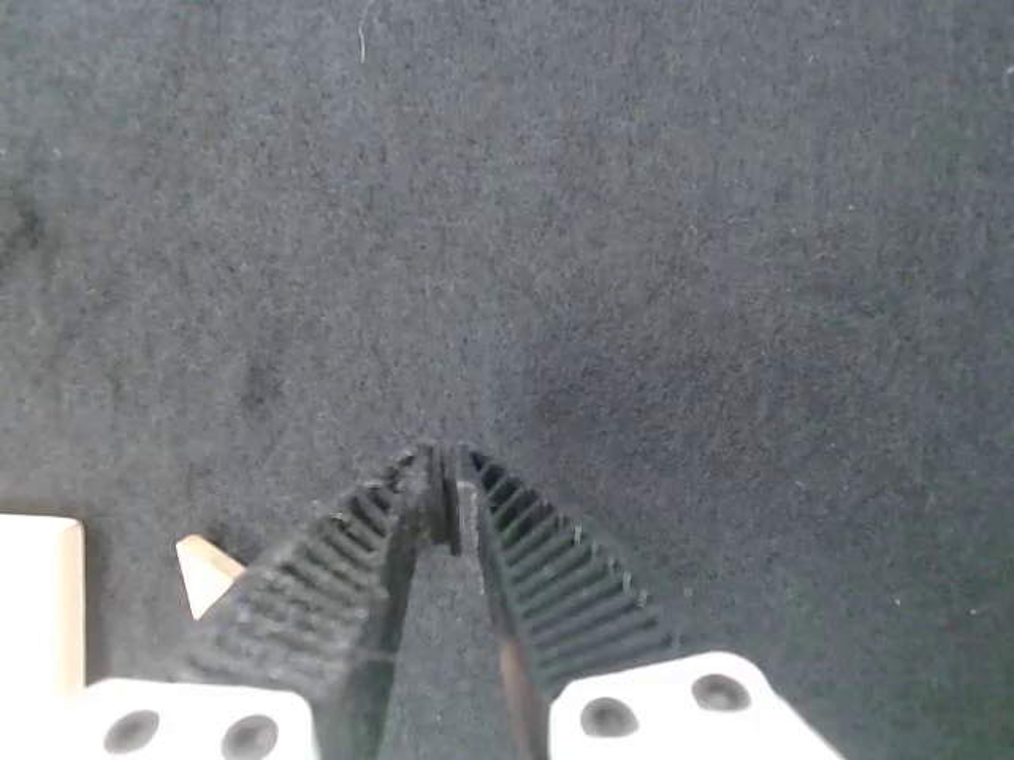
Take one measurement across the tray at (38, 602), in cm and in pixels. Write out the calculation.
Physical size ≈ 3.8 cm
Opposite edges: (42, 516), (42, 697)
Size in the image = 697 - 516 = 181 px
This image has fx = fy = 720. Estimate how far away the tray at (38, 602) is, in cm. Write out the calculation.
Distance from the camera = focal length * physical size / size in the image = 720 * 3.8 / 181 = 15.1 cm
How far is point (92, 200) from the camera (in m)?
0.15
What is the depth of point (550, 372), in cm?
14.6
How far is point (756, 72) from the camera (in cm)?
14.0
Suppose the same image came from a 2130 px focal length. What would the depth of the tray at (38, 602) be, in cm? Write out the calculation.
Distance from the camera = focal length * physical size / size in the image = 2130 * 3.8 / 181 = 44.7 cm
